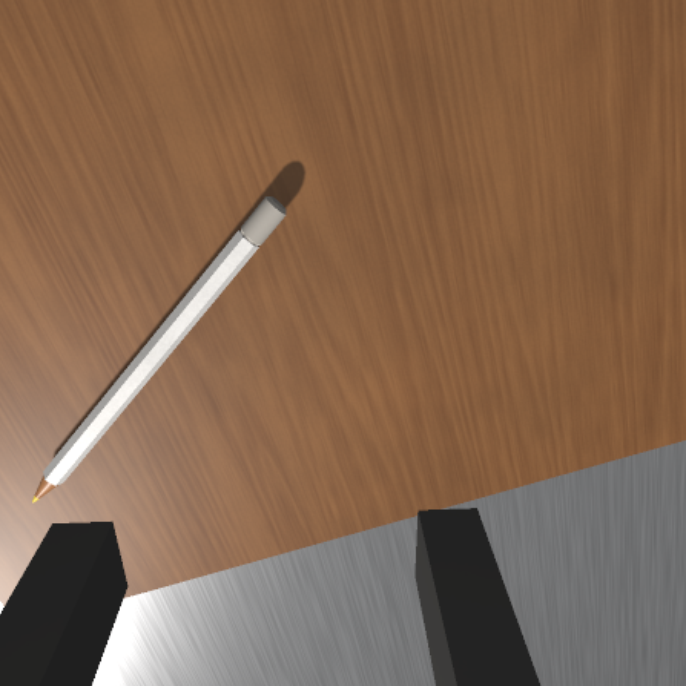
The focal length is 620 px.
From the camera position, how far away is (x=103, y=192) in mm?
181

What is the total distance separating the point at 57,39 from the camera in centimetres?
16.5

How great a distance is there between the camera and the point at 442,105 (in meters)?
0.18

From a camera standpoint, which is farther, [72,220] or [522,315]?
[522,315]

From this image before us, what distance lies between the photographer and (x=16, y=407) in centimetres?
20.5

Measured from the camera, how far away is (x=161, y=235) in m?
0.19

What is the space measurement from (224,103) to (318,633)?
21.0cm

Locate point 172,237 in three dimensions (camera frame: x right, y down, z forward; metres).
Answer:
(-0.051, -0.032, 0.188)

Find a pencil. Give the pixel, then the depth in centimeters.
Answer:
(164, 341), 19.3 centimeters

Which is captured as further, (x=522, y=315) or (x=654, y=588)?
(x=654, y=588)

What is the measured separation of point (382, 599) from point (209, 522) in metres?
0.08

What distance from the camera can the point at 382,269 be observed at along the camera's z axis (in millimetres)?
198

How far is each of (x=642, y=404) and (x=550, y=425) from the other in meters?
0.03

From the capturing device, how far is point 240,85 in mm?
173

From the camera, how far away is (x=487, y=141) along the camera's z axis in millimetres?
185

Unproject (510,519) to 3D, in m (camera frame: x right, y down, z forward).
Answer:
(0.067, 0.070, 0.245)

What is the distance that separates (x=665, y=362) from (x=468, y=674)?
175mm
